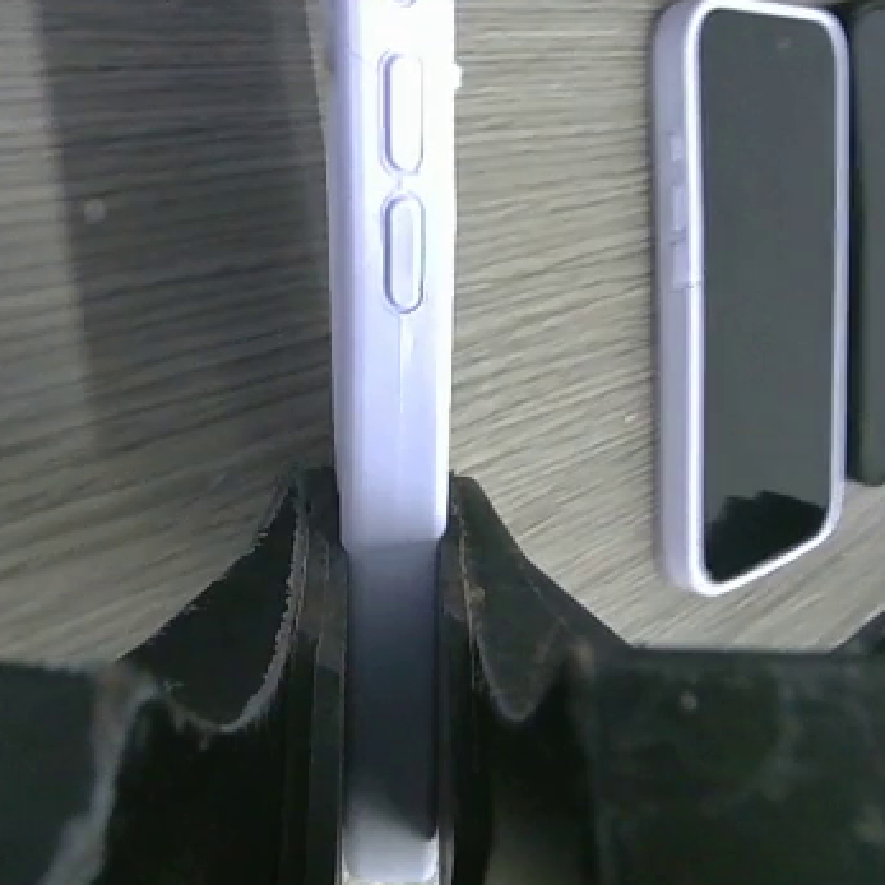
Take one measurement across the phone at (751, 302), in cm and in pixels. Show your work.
Real size ≈ 14.9 cm
Edges: (751, 1), (751, 580)
Size in pixels = 580 − 1 = 579 px
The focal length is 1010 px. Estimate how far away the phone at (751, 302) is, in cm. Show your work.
Distance from the camera = focal length × real size / size in pixels = 1010 × 14.9 / 579 = 26.0 cm
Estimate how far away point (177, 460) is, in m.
0.165
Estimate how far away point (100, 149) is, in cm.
15.2
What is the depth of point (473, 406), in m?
0.210
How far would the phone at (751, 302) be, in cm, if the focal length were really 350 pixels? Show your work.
Distance from the camera = focal length × real size / size in pixels = 350 × 14.9 / 579 = 9.0 cm
